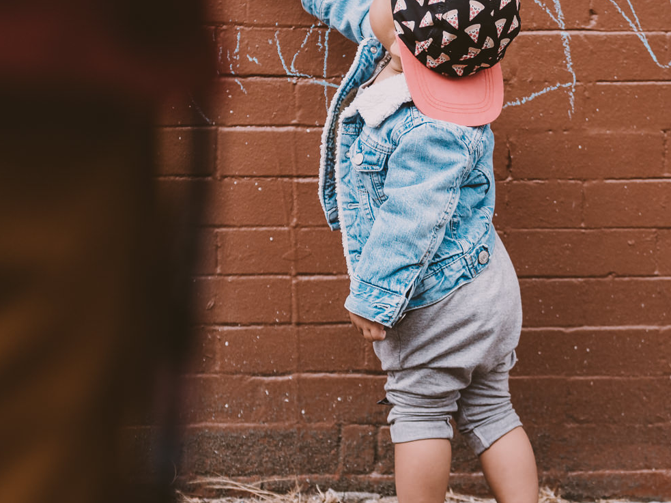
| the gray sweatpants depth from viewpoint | 2.24m |
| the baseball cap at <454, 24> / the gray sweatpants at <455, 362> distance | 0.42m |
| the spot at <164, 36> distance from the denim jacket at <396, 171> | 1.04m |
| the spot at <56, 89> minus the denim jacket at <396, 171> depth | -1.06m |
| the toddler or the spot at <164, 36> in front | the spot at <164, 36> |
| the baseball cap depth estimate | 2.20m |
